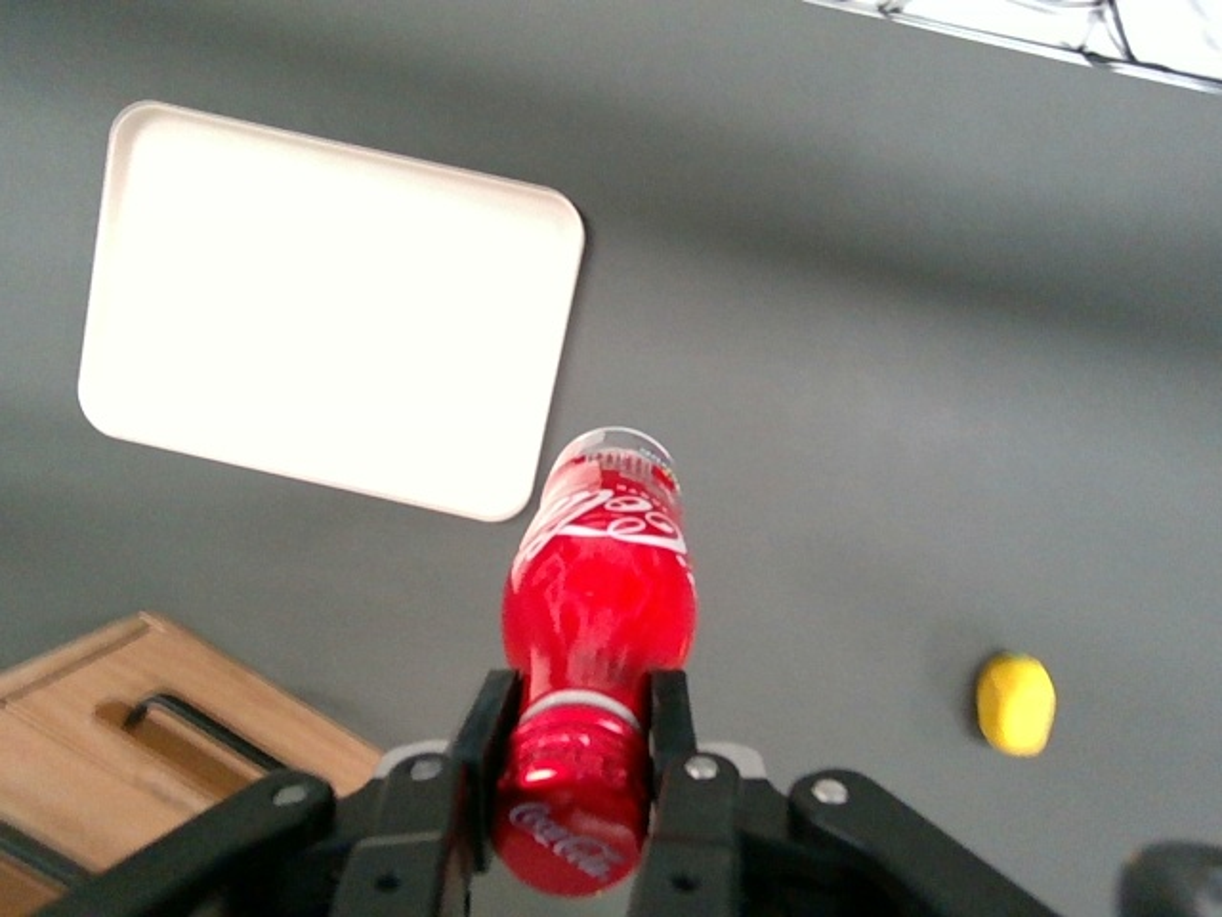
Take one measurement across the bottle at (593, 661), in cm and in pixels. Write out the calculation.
Physical size ≈ 3.9 cm
Opposite edges: (506, 659), (682, 665)
Size in the image = √((682 - 506)² + (665 - 659)²) = 176 px
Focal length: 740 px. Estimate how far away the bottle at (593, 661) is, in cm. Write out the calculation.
Distance = focal length × physical size / size in the image = 740 × 3.9 / 176 = 16.4 cm
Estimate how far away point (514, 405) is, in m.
0.61
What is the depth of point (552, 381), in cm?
60.3
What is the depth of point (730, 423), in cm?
60.8
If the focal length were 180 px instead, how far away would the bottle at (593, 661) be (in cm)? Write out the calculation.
Distance = focal length × physical size / size in the image = 180 × 3.9 / 176 = 4.0 cm
